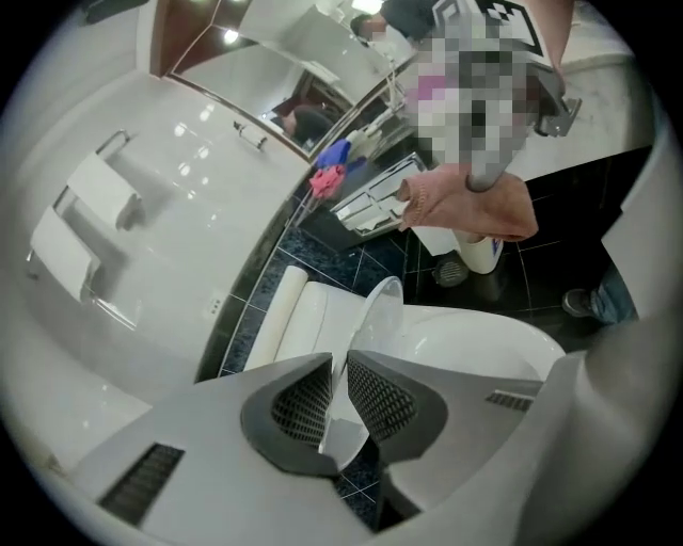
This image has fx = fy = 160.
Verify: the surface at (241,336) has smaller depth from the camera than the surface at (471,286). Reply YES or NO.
YES
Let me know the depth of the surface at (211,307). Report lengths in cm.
~41.6 cm
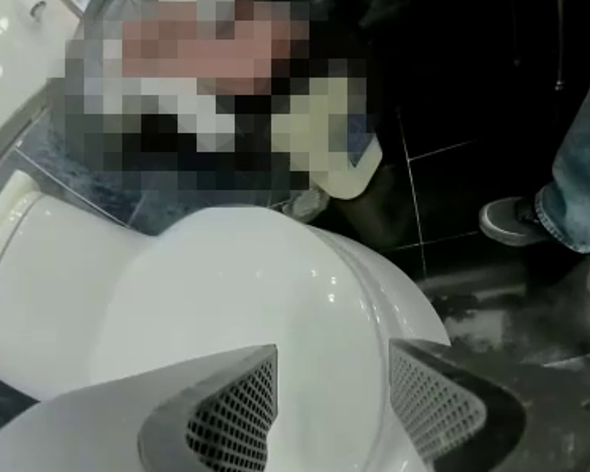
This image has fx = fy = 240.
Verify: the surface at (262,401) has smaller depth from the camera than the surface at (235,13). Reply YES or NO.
YES
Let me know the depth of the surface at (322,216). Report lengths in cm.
~81.3 cm
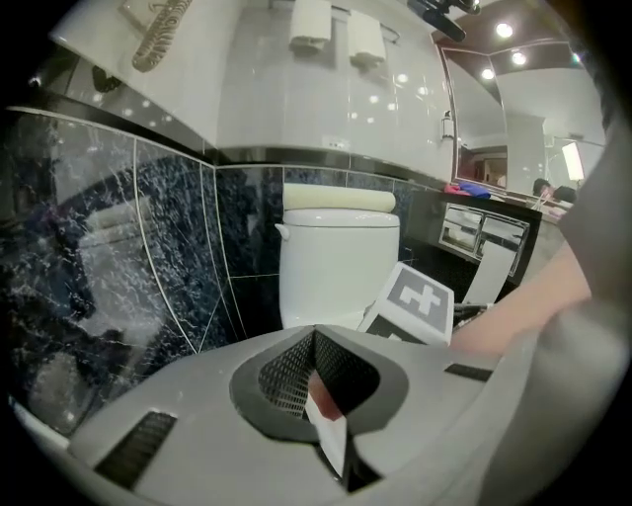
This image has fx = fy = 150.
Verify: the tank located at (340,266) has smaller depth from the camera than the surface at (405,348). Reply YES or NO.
NO
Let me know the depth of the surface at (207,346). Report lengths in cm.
~28.3 cm
